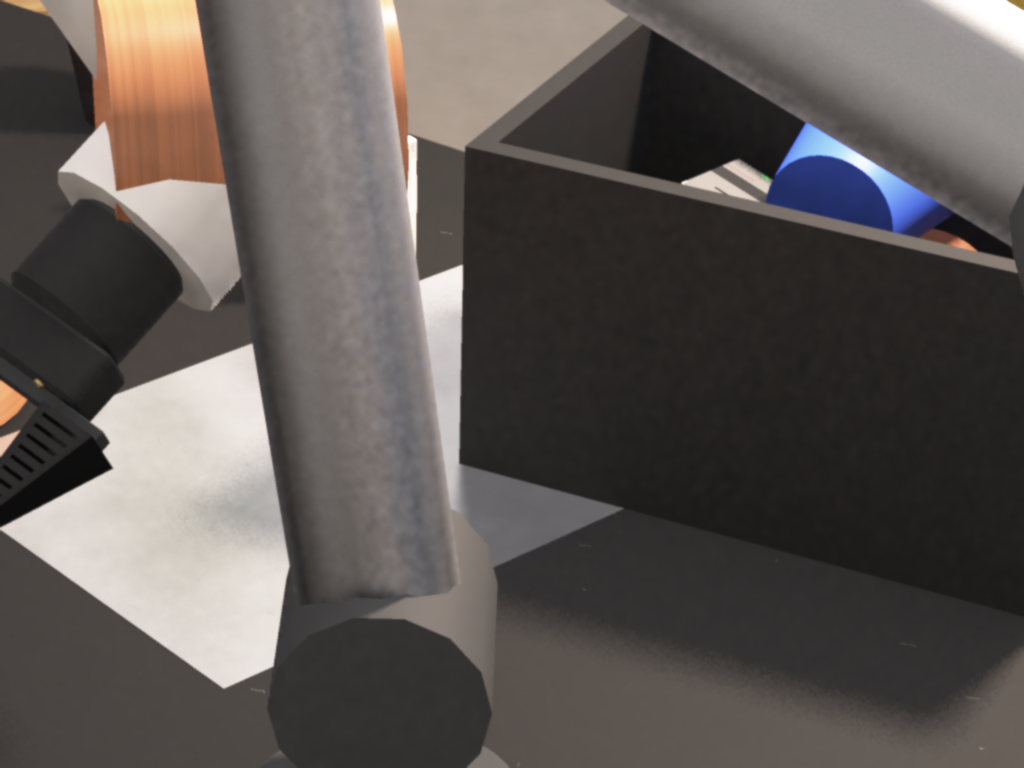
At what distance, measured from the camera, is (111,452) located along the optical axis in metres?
1.60

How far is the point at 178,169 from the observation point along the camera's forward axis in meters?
1.29

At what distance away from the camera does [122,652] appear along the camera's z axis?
1449mm

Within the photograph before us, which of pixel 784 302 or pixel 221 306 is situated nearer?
pixel 784 302

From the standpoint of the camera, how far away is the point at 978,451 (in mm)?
1465

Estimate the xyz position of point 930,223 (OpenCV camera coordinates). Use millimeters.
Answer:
(198, -76, 1550)

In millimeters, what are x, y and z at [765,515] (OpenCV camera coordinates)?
(118, 61, 1532)

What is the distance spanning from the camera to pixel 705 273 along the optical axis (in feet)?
4.89

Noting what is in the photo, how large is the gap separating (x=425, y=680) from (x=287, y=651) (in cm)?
5.3

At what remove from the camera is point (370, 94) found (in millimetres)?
1138

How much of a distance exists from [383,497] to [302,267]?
0.10m

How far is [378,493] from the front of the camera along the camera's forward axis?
1201 mm

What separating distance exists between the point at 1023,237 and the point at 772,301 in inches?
20.02

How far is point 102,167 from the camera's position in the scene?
4.267 ft

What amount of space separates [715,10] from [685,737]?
1.546 ft

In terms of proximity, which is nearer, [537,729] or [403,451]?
[403,451]

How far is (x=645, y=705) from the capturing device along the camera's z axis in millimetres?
1422

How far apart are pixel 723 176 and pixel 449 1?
9.557 ft

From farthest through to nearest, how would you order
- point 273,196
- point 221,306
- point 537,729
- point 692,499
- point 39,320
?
point 221,306 → point 692,499 → point 537,729 → point 39,320 → point 273,196

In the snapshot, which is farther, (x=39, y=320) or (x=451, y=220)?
(x=451, y=220)

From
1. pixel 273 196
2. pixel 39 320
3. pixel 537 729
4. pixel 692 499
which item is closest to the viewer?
pixel 273 196

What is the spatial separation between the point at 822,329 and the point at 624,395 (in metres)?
0.11

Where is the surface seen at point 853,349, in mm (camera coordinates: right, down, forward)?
(153, -15, 1472)
